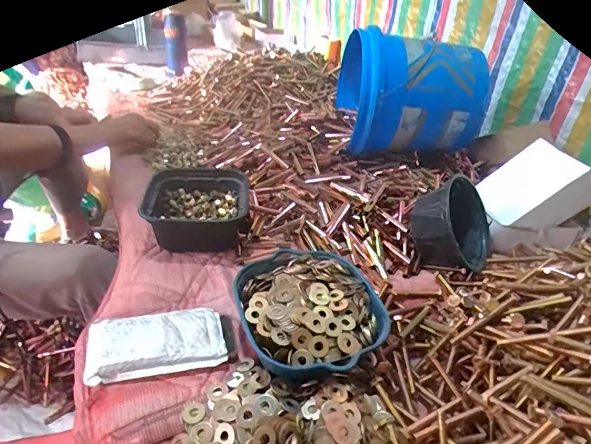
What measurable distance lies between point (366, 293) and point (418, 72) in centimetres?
49.0

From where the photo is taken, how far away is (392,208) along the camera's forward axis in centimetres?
81.1

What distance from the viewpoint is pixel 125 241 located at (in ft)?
2.41

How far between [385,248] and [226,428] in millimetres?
421

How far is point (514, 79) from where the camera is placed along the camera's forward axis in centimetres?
104.4

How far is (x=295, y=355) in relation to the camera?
0.48m

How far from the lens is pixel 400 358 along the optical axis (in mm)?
539

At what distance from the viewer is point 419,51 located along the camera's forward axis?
833mm

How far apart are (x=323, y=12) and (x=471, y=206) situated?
5.587 feet

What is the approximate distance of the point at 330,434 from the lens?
0.43 meters

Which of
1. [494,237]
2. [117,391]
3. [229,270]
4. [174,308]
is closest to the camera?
[117,391]

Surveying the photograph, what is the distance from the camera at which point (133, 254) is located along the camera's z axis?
68.1 centimetres

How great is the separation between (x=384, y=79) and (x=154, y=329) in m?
0.62

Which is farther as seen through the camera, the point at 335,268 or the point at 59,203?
the point at 59,203

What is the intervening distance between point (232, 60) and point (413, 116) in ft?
2.89

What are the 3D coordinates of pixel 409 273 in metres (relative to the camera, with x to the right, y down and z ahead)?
(0.195, 0.089, 0.703)

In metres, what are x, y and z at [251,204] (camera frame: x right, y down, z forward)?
(-0.082, -0.033, 0.758)

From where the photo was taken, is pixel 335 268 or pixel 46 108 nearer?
pixel 335 268

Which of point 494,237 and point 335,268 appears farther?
point 494,237

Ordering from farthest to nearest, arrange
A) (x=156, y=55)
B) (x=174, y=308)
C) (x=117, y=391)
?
(x=156, y=55)
(x=174, y=308)
(x=117, y=391)

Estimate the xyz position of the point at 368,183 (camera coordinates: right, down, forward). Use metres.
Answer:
(0.146, -0.076, 0.819)

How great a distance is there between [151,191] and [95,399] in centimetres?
34.3

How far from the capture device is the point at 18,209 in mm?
1268
